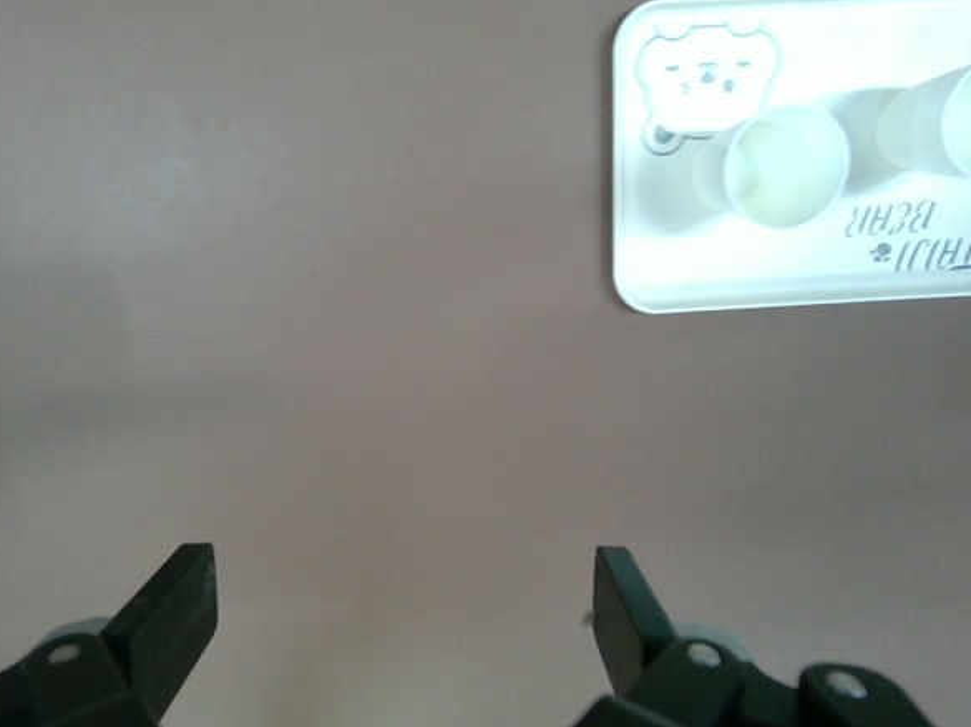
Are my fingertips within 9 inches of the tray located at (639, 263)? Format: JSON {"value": false}
